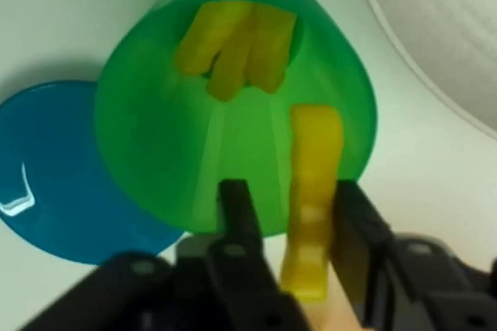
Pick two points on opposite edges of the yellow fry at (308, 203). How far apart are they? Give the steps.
True span ~ 1.1 cm
Edge pixels: (289, 203), (332, 205)
Apparent span = sqrt((332 - 289)**2 + (205 - 203)**2) = 43 px
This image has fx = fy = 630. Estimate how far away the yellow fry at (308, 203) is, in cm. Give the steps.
Distance = focal length * true span / apparent span = 630 * 1.1 / 43 = 16.1 cm
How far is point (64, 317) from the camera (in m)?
0.105
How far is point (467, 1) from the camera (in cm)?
21.5
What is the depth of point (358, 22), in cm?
23.4
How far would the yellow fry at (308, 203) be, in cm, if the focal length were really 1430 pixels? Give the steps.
Distance = focal length * true span / apparent span = 1430 * 1.1 / 43 = 36.6 cm
